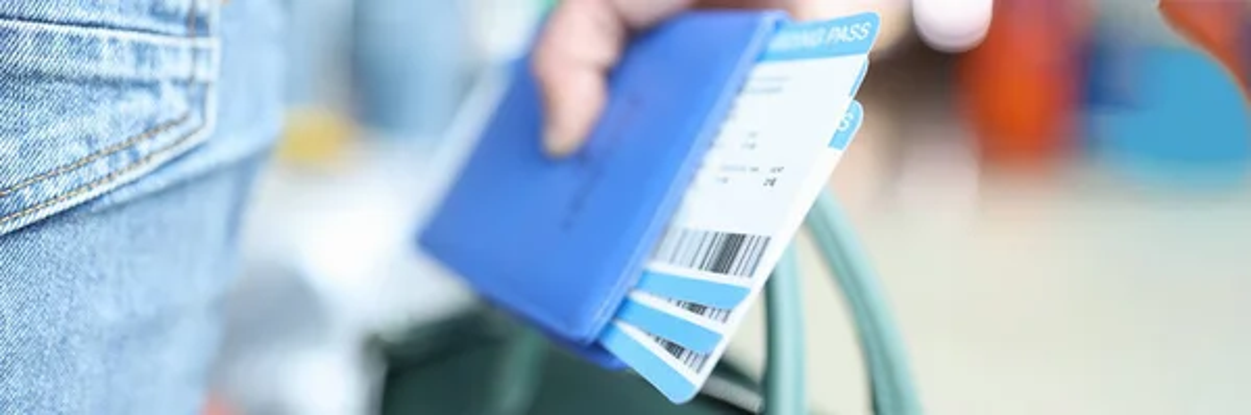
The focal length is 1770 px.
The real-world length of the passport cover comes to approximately 0.14 m.
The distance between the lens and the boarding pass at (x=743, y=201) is 0.57 m.
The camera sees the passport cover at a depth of 0.64 m.
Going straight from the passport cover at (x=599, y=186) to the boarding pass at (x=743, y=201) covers 0.09 m.
